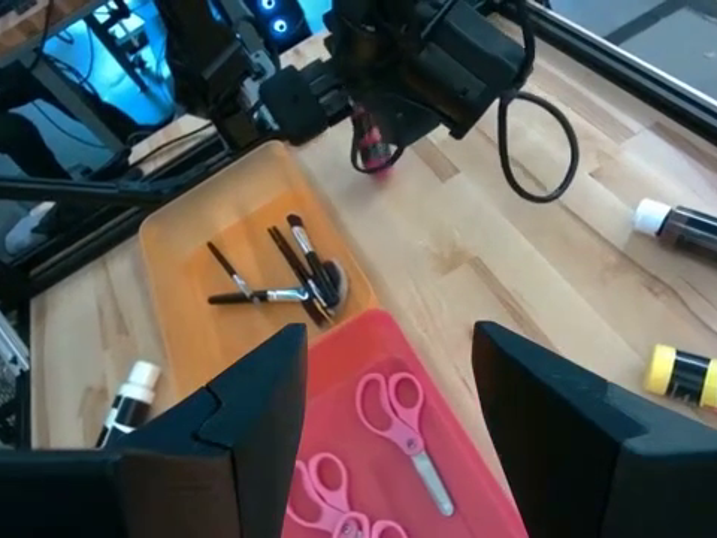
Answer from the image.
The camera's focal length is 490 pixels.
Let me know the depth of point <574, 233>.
43.3 cm
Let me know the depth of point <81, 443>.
48.8 cm
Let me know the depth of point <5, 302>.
62.0 cm
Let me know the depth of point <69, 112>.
151.5 cm
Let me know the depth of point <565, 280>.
41.5 cm
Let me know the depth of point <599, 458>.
6.3 cm
